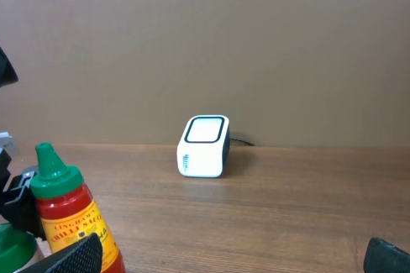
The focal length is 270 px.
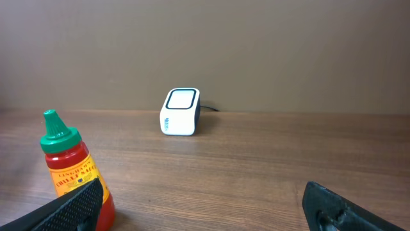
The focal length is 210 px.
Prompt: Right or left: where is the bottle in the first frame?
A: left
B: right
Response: A: left

